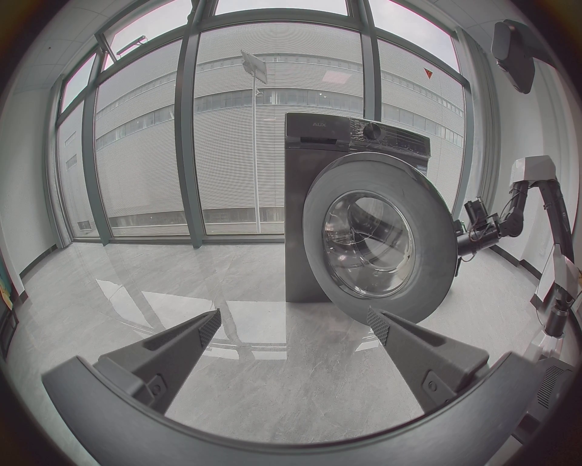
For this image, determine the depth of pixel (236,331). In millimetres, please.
617 mm.
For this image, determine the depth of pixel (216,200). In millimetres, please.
1271 mm.
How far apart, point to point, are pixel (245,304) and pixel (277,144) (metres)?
1.115 m.
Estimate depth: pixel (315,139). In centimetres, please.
46.0 cm.
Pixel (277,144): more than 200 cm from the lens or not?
No.
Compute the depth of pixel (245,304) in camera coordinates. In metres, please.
0.762 m.
